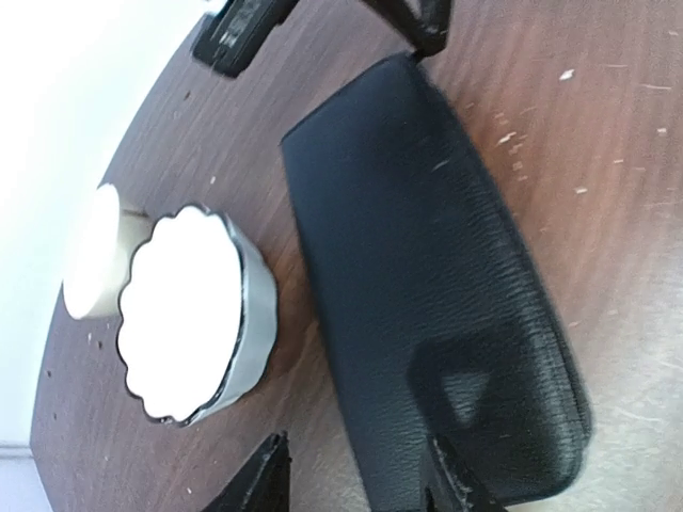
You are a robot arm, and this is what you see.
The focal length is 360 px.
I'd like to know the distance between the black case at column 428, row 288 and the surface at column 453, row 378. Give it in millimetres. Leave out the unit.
38

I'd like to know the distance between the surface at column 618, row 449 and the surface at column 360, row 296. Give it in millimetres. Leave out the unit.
142

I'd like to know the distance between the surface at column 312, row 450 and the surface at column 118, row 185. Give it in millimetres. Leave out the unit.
401

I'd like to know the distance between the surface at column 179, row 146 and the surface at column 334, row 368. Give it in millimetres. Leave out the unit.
289

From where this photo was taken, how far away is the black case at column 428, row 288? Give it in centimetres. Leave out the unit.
14.6

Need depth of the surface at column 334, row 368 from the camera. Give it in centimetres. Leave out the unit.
16.8

